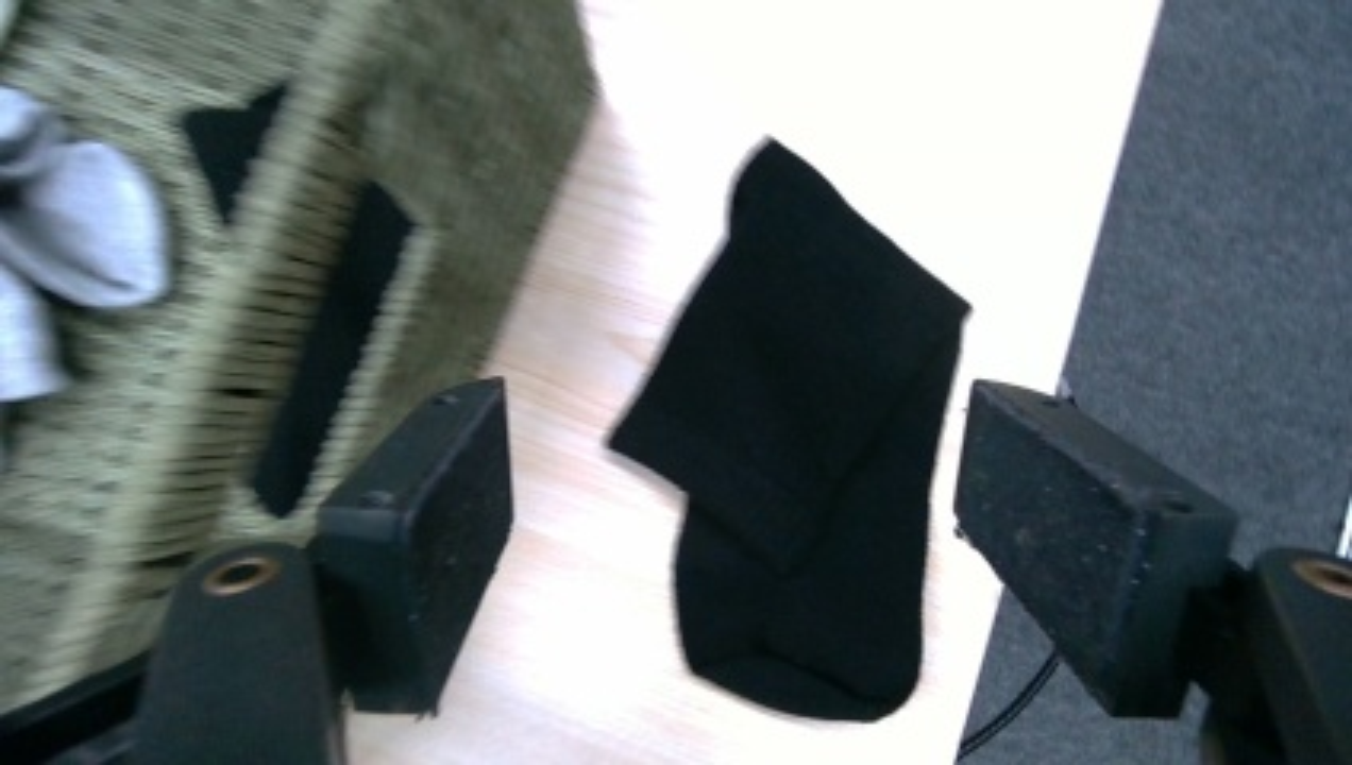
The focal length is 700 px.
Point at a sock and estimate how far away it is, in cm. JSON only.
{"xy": [814, 479], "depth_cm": 22.0}
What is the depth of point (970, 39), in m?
0.242
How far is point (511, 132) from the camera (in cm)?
19.1
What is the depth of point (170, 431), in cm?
11.5
